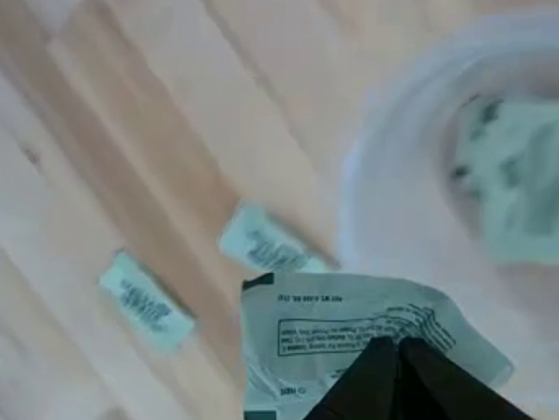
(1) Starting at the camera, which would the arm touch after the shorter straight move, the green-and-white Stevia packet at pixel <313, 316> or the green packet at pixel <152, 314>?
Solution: the green-and-white Stevia packet
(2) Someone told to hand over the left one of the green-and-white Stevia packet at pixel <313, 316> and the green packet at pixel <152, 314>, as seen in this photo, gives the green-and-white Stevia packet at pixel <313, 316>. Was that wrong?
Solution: yes
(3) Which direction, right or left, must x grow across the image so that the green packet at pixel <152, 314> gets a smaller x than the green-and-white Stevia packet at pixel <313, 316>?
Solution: right
